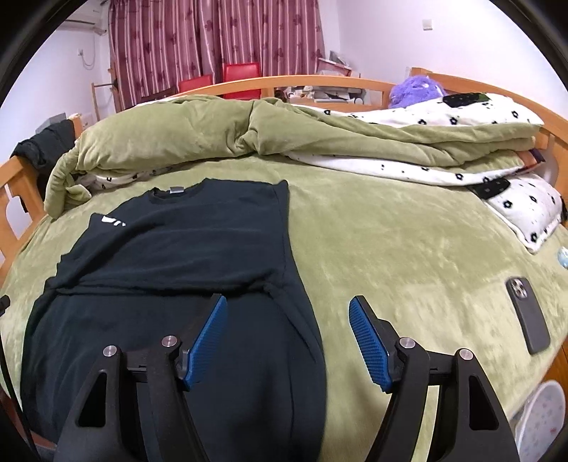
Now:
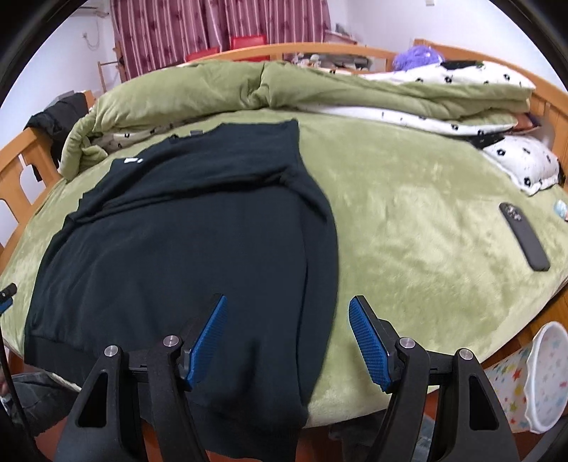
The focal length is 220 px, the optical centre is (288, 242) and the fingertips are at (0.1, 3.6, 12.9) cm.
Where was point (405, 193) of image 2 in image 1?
[409, 297]
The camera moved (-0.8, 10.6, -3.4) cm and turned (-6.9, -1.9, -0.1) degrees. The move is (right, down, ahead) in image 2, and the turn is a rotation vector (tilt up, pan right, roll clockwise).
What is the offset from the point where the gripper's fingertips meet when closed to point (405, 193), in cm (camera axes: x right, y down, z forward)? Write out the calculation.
Same point in image 1: (409, 297)
Lens distortion: too large to triangulate
Estimated depth: about 26.9 cm
Right of the camera: about 16.3 cm
Down from the camera: about -6.9 cm
From the fingertips = (right, down, depth) - fingertips = (16.3, -6.9, 26.9) - (0.1, 3.6, 12.9) = (16.2, -10.5, 14.0) cm
Between the fingers? no
